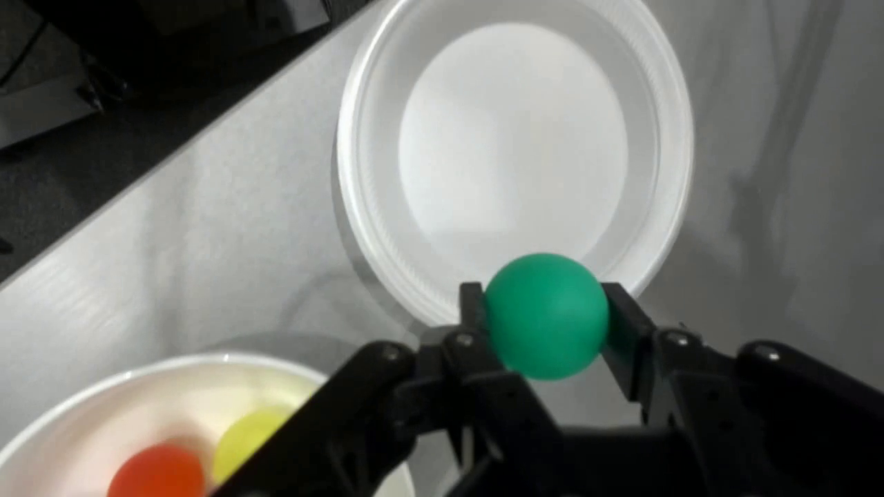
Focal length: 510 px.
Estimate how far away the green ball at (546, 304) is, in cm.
15.0
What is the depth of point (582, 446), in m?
0.090
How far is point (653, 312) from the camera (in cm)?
35.9
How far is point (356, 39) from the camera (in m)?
0.277
